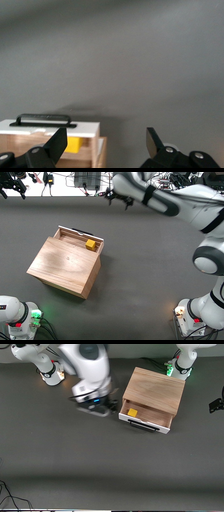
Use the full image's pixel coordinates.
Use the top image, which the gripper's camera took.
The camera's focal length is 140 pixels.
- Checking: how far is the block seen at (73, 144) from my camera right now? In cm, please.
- 40.8 centimeters
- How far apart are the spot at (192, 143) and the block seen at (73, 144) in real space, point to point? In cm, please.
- 47.4 centimeters
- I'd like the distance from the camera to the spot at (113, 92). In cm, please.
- 53.3 centimeters
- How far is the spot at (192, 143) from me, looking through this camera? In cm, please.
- 55.3 centimeters
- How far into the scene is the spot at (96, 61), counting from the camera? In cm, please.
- 51.8 centimeters
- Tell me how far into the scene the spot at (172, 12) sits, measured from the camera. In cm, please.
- 48.6 centimeters
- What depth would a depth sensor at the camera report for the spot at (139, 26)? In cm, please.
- 49.7 centimeters
